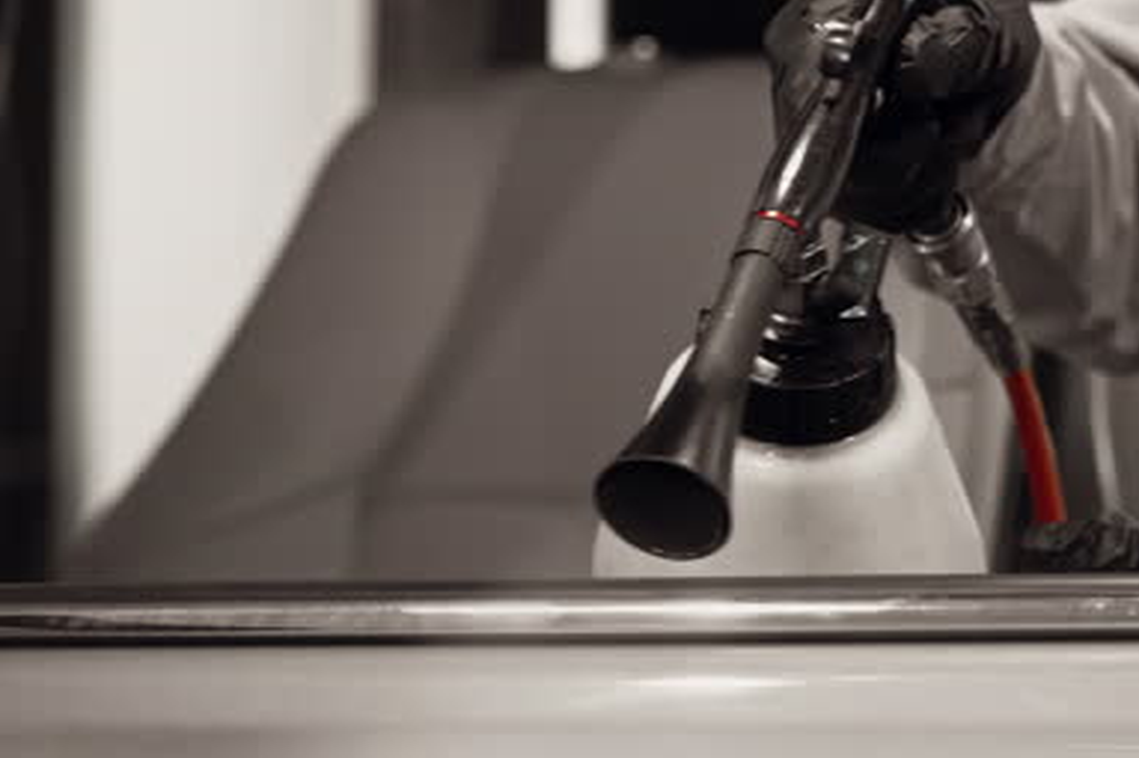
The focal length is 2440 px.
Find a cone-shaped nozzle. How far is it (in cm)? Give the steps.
Location: (676, 471)
Edges: (646, 551), (715, 381)
Apparent size = √((715 − 646)² + (551 − 381)²) = 183 px
True size ≈ 4.3 cm
Distance from the camera = focal length × true size ÷ apparent size = 2440 × 4.3 ÷ 183 = 57.3 cm
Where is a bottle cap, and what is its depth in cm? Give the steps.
Location: (822, 381)
Edges: (744, 426), (893, 337)
Apparent size = √((893 − 744)² + (426 − 337)²) = 174 px
True size ≈ 4.9 cm
Distance from the camera = focal length × true size ÷ apparent size = 2440 × 4.9 ÷ 174 = 68.7 cm
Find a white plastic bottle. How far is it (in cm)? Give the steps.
Location: (837, 503)
Edges: (593, 560), (959, 477)
Apparent size = √((959 − 593)² + (560 − 477)²) = 375 px
True size ≈ 10.6 cm
Distance from the camera = focal length × true size ÷ apparent size = 2440 × 10.6 ÷ 375 = 69.0 cm
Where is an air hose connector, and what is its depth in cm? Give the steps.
Location: (968, 286)
Edges: (938, 233), (1018, 370)
Apparent size = √((1018 − 938)² + (370 − 233)²) = 159 px
True size ≈ 5.4 cm
Distance from the camera = focal length × true size ÷ apparent size = 2440 × 5.4 ÷ 159 = 82.9 cm
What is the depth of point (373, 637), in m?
0.637
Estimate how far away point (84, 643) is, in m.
0.650
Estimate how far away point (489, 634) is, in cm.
63.2
